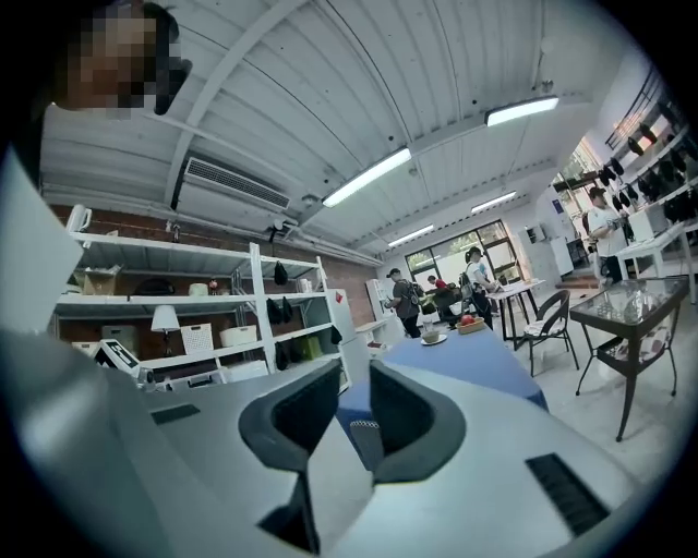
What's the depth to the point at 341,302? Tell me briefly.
The point at 341,302 is at a depth of 2.6 m.

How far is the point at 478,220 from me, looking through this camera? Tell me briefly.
The camera sees the point at 478,220 at a depth of 4.3 m.

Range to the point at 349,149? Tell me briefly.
The z-distance from the camera to the point at 349,149 is 1.7 m.

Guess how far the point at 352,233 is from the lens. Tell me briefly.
The point at 352,233 appears at a camera distance of 3.9 m.

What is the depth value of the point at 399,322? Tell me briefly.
The camera sees the point at 399,322 at a depth of 4.6 m.

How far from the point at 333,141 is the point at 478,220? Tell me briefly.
A string stretched from the point at 478,220 to the point at 333,141 would measure 5.0 m.

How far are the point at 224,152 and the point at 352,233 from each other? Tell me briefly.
Between the point at 224,152 and the point at 352,233, the distance is 3.1 m.

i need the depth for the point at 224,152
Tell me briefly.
The depth of the point at 224,152 is 1.2 m.

